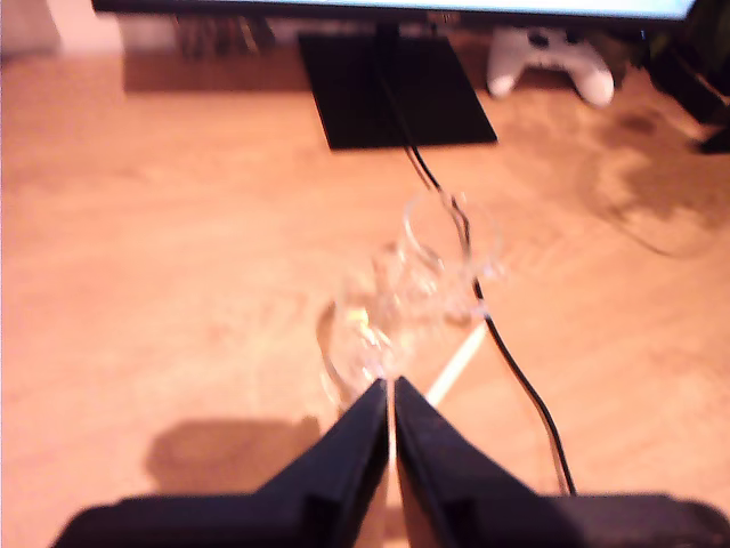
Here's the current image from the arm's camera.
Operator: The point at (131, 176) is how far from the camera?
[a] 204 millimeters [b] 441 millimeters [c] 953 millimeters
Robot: b
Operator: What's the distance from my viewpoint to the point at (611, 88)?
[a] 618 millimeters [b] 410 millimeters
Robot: a
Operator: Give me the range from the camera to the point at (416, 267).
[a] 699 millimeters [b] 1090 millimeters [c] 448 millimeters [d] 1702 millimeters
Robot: c
